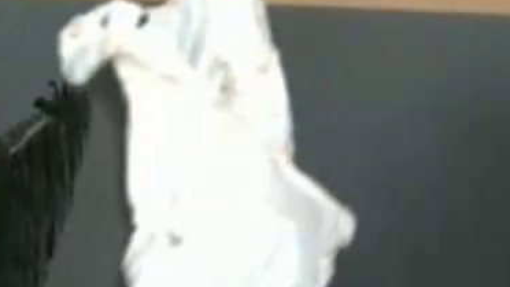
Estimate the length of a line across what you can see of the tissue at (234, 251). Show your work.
Actual span ≈ 6.4 cm
Opposite edges: (124, 273), (354, 229)
Apparent span = √((354 - 124)² + (273 - 229)²) = 234 px
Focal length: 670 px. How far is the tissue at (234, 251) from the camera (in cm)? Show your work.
Depth = focal length × actual span / apparent span = 670 × 6.4 / 234 = 18.3 cm
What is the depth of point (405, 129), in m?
0.258
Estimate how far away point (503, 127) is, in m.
0.267
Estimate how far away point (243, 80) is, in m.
0.232
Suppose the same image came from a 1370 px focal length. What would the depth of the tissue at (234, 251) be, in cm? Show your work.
Depth = focal length × actual span / apparent span = 1370 × 6.4 / 234 = 37.5 cm
